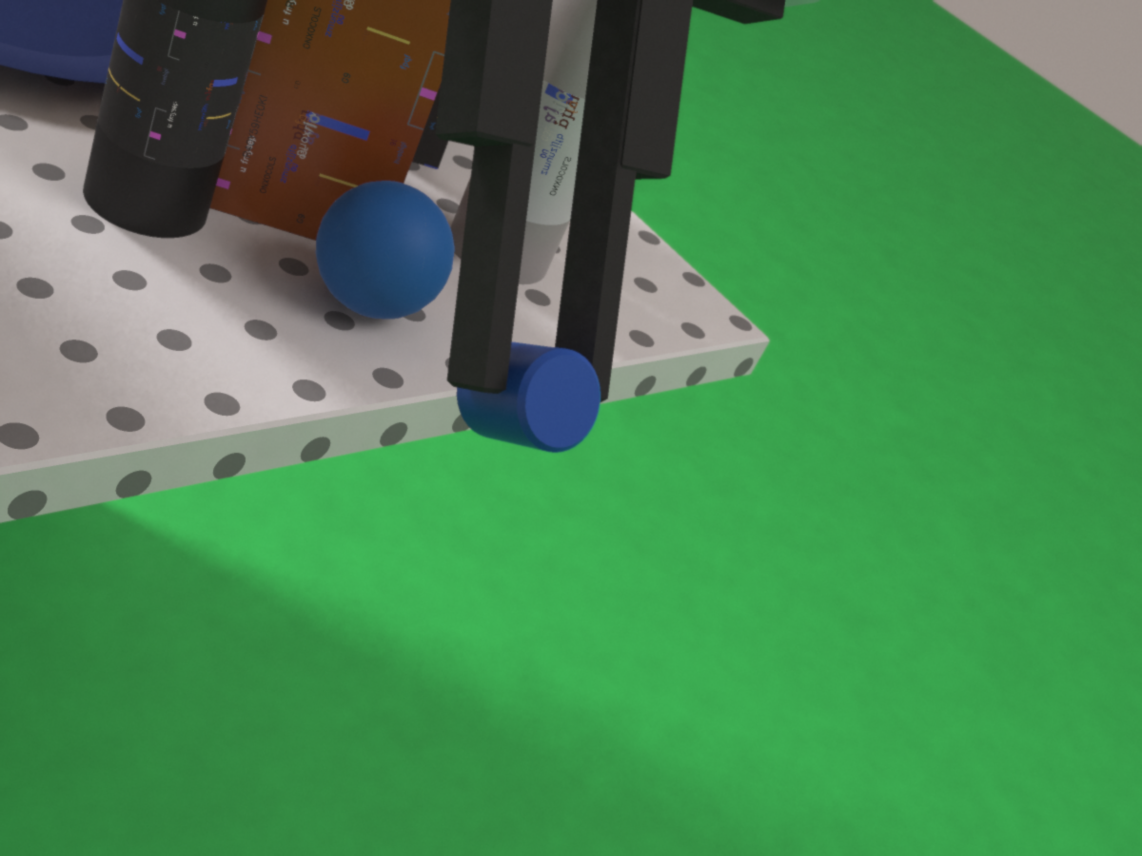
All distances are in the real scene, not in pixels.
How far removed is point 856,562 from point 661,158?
72.79 inches

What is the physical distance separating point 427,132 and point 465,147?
0.190 ft

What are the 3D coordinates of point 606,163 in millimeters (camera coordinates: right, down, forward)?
(9, -67, 350)

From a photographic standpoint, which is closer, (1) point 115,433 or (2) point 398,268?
(1) point 115,433

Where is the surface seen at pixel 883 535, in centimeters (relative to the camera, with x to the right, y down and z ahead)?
(50.2, 17.2, 222.5)

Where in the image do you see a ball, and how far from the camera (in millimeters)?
(384,249), 640 millimeters

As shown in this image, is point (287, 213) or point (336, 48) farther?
point (287, 213)

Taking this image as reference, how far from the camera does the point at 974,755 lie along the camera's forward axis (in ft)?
6.182

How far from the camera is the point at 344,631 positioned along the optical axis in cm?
161.3

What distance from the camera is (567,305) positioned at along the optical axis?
36.0 centimetres

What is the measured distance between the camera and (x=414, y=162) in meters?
0.830

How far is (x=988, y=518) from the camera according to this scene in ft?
7.857

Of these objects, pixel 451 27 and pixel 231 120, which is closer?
pixel 451 27

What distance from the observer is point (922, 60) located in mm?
4548

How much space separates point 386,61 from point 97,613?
3.300ft

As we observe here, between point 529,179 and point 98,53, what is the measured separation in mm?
533

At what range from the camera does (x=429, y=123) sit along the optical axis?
0.815 meters

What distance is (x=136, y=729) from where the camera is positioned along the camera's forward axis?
4.593 feet
